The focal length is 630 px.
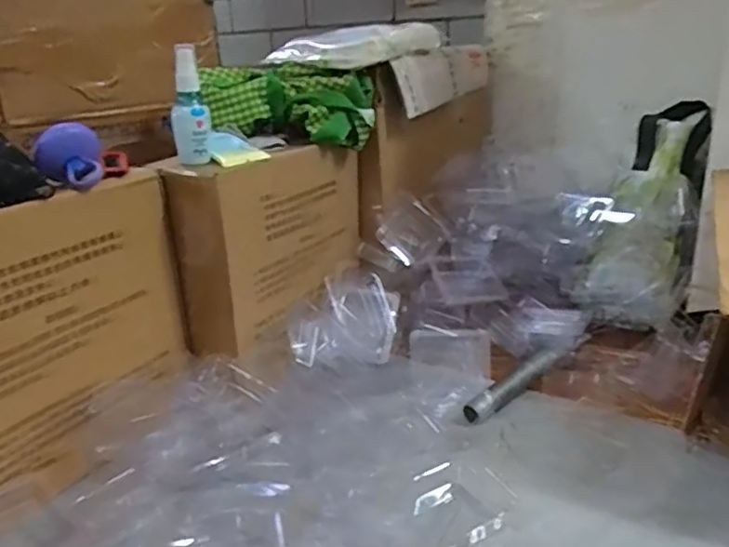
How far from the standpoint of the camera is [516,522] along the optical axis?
0.55 metres

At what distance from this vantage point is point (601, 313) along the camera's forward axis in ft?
2.78

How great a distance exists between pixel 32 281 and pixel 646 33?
0.93 metres

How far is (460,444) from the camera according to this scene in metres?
0.66

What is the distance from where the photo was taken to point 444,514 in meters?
0.55

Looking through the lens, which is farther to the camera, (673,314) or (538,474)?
(673,314)

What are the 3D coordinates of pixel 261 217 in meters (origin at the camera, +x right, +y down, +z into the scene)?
(-0.114, -0.063, 0.698)

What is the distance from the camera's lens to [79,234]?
574 millimetres

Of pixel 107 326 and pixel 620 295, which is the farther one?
pixel 620 295

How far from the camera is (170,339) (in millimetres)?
689

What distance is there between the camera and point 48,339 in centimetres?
56.5

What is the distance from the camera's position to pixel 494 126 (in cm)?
113.1

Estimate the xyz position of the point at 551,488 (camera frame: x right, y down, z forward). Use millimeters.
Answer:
(172, 198, 583)

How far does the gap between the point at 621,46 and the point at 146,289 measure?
2.691 feet

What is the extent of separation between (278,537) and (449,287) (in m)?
0.40

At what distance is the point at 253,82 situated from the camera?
2.526ft

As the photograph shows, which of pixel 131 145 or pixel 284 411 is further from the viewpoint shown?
pixel 131 145

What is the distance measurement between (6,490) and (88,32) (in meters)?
0.56

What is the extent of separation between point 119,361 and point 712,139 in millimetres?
772

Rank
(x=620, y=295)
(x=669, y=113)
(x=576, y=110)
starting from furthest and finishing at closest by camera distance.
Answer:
(x=576, y=110), (x=669, y=113), (x=620, y=295)

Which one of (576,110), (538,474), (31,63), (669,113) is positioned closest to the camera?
(538,474)

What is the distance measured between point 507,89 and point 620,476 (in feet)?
2.37

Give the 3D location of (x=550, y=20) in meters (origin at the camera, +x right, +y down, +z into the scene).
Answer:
(0.301, -0.410, 1.027)
